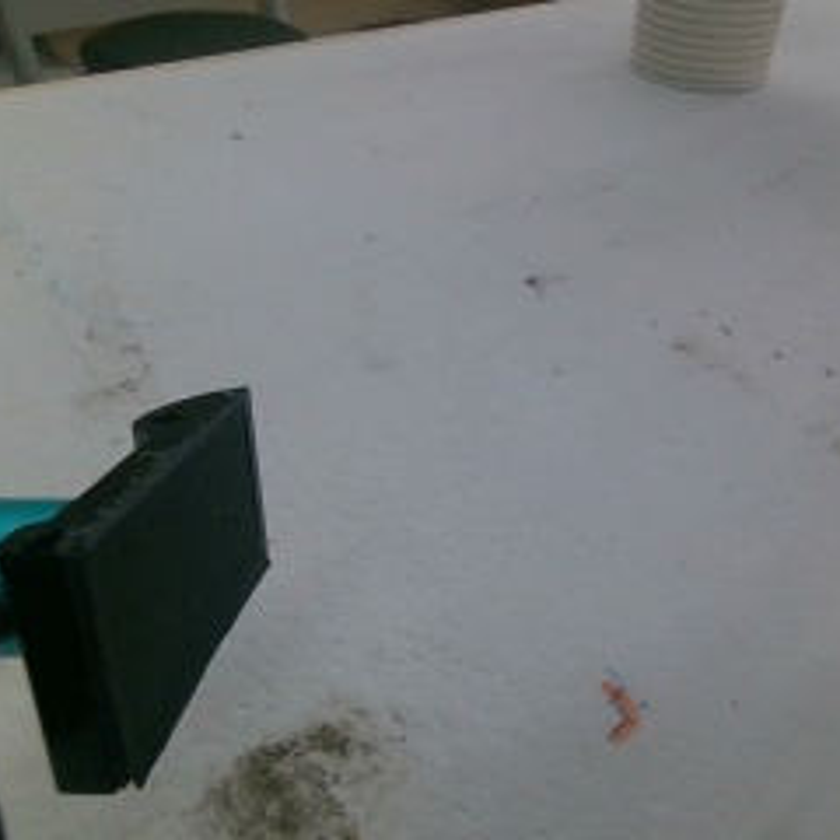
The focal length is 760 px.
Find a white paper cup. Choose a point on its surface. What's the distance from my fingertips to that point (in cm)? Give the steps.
Where the fingertips would meet: pixel (569, 470), depth ~ 11.4 cm
White paper cup: pixel (701, 40), depth ~ 36.2 cm
Ahead = object depth - fingertip depth = 36.2 - 11.4 = 24.8 cm
Right of the fingertips ~ 8.5 cm
Down from the fingertips ~ -19.0 cm
Distance = sqrt(ahead**2 + right**2 + down**2) = sqrt(24.8**2 + 8.5**2 + (-19.0)**2) = 32.4 cm
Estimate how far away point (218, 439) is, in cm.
9.0
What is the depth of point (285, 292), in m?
0.23
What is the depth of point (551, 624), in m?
0.14
